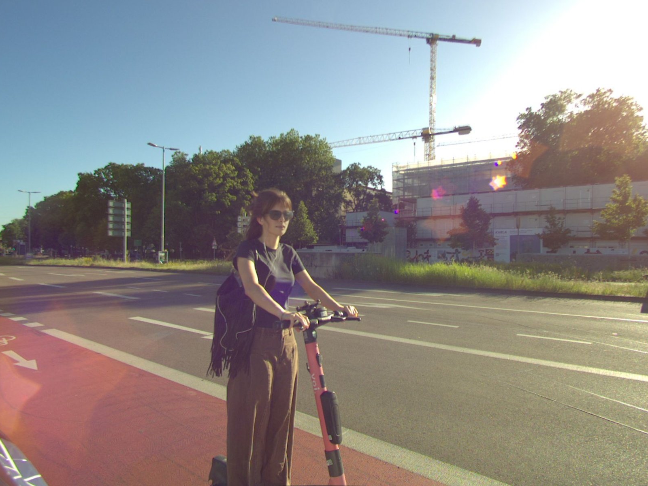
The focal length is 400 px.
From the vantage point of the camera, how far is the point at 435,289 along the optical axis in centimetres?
1325

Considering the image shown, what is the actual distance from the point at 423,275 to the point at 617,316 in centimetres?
643

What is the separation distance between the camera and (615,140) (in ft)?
152

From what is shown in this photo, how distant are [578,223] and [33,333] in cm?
4818

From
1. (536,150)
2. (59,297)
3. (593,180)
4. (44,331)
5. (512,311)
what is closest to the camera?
(44,331)

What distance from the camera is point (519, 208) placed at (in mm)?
46498

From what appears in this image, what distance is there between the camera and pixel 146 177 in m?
76.2

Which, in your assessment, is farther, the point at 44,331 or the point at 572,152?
the point at 572,152

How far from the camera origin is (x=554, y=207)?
4139cm

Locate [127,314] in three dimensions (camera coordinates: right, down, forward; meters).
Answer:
(-4.46, 1.59, 9.13)

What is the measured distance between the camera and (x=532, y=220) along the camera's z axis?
150ft

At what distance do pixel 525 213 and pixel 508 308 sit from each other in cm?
4161

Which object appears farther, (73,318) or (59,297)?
(59,297)

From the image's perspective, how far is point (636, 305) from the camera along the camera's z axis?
9.30 meters

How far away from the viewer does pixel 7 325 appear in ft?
26.5

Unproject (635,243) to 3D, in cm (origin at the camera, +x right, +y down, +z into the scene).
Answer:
(3047, 5, 3987)

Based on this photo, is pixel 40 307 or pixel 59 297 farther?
pixel 59 297

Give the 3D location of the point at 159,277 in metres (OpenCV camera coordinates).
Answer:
(-8.64, 1.76, 21.21)

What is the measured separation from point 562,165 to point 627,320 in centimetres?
5276

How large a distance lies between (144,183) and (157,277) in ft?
203

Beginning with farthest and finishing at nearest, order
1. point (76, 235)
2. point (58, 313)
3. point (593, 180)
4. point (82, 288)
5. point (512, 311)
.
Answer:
point (76, 235), point (593, 180), point (82, 288), point (58, 313), point (512, 311)

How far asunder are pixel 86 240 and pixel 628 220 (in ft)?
273

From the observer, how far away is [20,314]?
9462 millimetres
